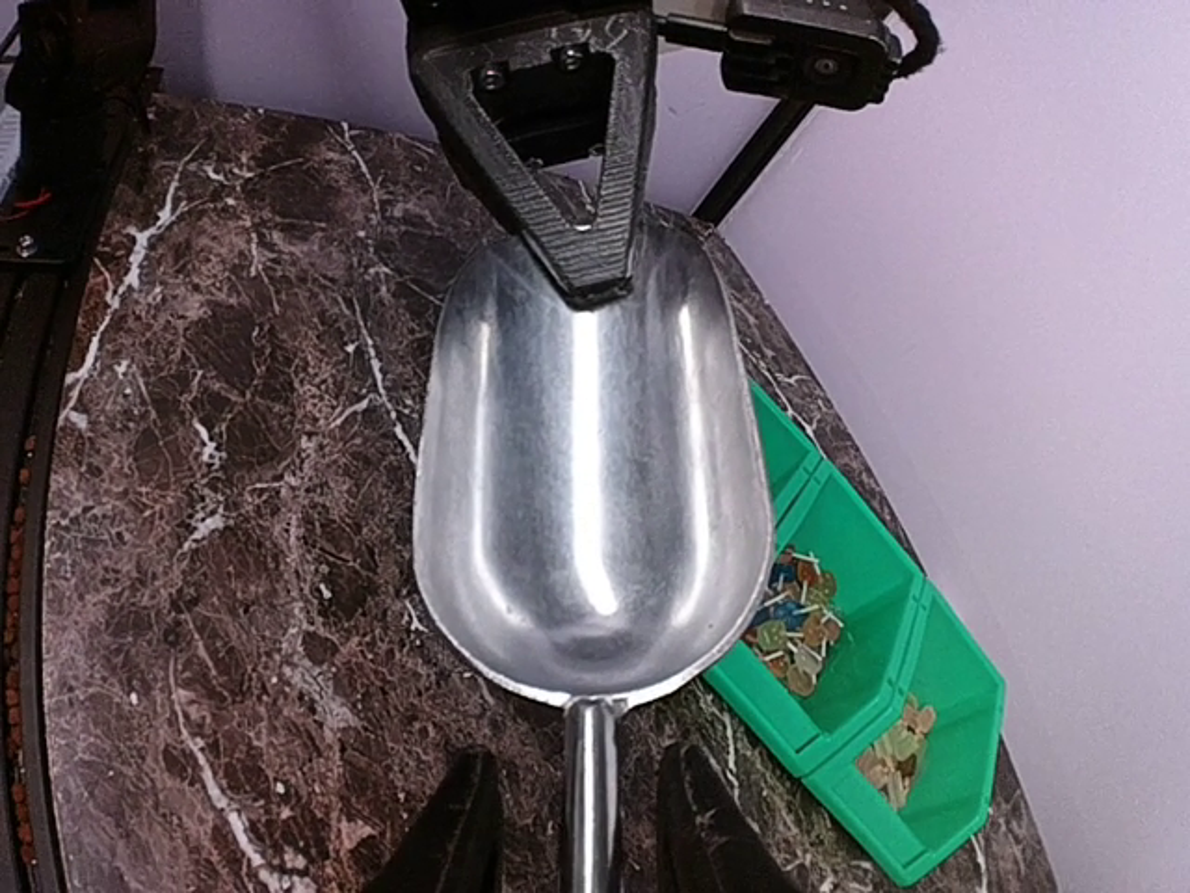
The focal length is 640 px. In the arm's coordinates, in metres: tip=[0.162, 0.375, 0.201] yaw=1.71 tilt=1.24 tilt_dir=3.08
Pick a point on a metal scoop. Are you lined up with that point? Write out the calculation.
Metal scoop: pixel (592, 516)
Going straight down, the gripper lands at: (579, 771)
Error right in the image ~ 0.000 m
Error up in the image ~ 0.048 m
Image right, in the arm's axes = (cos(yaw), sin(yaw)) = (cos(1.71), sin(1.71)) = (-0.139, 0.990)
Image up, in the arm's axes = (-sin(yaw), cos(yaw)) = (-0.990, -0.139)
Move = error right * image right + error up * image up = 0.000 * (-0.139, 0.990) + 0.048 * (-0.990, -0.139) = (-0.048, -0.007) m
Target = tip + move = (0.162, 0.375) + (-0.048, -0.007) = (0.114, 0.368) m
Distance to move = sqrt((-0.048)**2 + (-0.007)**2) = 0.049 m
Lined up (within 0.02 m)? 0.049 >= 0.02, so no
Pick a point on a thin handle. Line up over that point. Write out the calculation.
Thin handle: pixel (592, 810)
Going straight down, the gripper lands at: (579, 771)
Error right in the image ~ -0.005 m (measured in the arm's xy plane; from this camera angle, the point appears right of the landing spot)
Error up in the image ~ -0.009 m
Image right, in the arm's axes = (cos(yaw), sin(yaw)) = (cos(1.71), sin(1.71)) = (-0.139, 0.990)
Image up, in the arm's axes = (-sin(yaw), cos(yaw)) = (-0.990, -0.139)
Move = error right * image right + error up * image up = -0.005 * (-0.139, 0.990) + (-0.009) * (-0.990, -0.139) = (0.010, -0.004) m
Target = tip + move = (0.162, 0.375) + (0.010, -0.004) = (0.172, 0.371) m
Distance to move = sqrt(0.010**2 + (-0.004)**2) = 0.011 m
Lined up before the move (within 0.02 m)? 0.011 < 0.02, so yes
